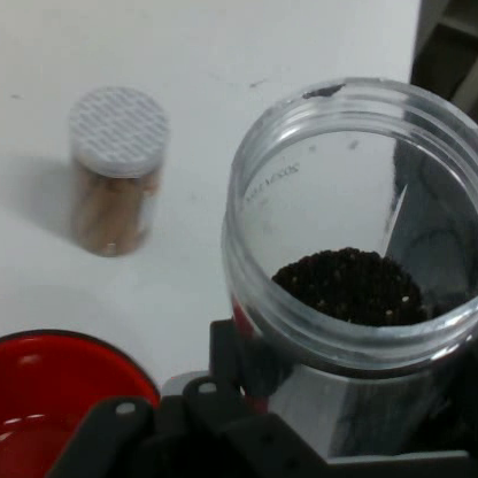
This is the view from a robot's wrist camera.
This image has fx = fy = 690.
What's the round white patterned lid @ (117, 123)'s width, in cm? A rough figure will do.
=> Around 6 centimetres
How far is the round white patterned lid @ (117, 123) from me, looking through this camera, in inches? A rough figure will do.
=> Around 17 inches
